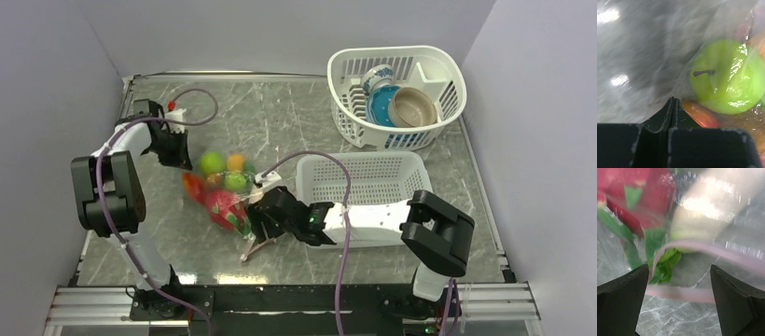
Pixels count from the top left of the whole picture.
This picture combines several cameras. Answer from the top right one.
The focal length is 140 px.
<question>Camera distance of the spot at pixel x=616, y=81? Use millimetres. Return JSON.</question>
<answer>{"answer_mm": 159}</answer>
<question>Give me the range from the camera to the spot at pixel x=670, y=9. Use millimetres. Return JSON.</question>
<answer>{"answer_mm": 144}</answer>
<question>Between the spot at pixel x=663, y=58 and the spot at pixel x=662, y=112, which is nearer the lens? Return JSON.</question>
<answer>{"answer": "spot at pixel x=662, y=112"}</answer>
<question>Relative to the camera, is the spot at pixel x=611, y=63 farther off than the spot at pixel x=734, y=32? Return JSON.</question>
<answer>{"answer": false}</answer>
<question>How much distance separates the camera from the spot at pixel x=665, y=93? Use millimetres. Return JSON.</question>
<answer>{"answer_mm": 185}</answer>
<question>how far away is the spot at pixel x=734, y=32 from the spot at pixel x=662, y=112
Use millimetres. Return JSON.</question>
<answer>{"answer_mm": 140}</answer>
